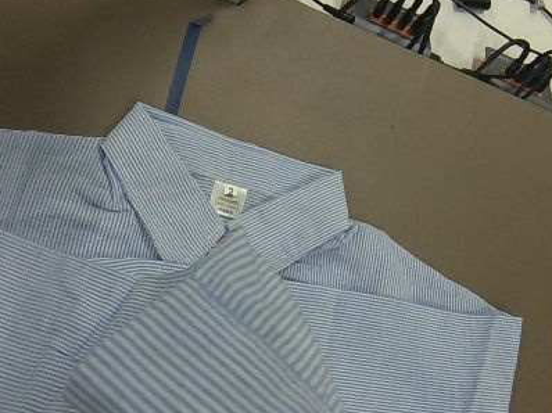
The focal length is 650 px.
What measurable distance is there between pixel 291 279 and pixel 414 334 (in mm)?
112

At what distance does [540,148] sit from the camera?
620mm

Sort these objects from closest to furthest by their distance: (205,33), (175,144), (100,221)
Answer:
(100,221)
(175,144)
(205,33)

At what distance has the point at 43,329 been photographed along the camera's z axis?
0.409 metres

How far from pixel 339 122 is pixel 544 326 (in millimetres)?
264

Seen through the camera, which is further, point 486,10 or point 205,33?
point 486,10

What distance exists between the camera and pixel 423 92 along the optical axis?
1.901ft

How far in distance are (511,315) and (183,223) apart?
30.4cm

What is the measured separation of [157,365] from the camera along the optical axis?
17.2 centimetres

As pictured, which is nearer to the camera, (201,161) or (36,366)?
(36,366)

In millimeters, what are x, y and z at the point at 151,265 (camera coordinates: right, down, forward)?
(-85, 40, 443)

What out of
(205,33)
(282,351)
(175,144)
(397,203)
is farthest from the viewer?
(397,203)

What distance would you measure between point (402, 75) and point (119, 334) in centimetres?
45.4

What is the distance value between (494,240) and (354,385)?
0.640ft

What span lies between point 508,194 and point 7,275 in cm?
42.8

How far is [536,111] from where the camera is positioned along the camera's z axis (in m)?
0.630

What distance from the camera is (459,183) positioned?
0.573 meters

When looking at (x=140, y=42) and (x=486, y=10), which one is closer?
(x=140, y=42)

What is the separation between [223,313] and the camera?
0.185m

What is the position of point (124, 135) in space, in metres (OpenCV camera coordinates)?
(-0.105, -0.049, 0.454)

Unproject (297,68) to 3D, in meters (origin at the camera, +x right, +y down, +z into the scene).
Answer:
(0.018, -0.112, 0.533)

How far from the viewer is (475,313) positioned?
53.9 centimetres

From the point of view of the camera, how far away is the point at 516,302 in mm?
567
